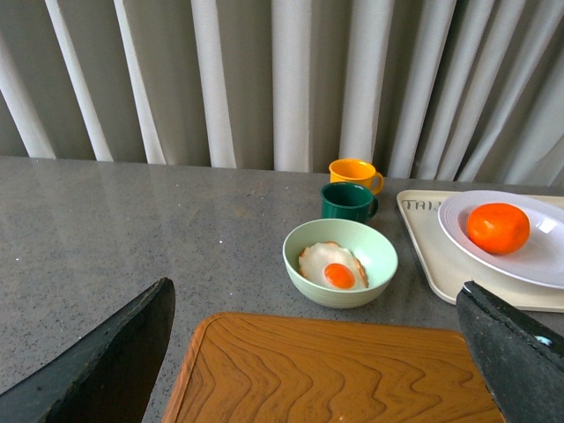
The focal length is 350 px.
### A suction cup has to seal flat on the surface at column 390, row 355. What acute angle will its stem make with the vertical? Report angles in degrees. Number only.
1

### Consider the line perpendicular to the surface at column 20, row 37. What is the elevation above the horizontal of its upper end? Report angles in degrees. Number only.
5

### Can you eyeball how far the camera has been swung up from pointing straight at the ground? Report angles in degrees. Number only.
59

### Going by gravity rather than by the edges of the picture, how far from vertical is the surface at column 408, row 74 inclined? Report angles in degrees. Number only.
5

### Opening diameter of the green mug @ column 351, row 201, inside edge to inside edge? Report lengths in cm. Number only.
6.7

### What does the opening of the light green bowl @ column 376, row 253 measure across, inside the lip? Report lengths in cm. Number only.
12.6

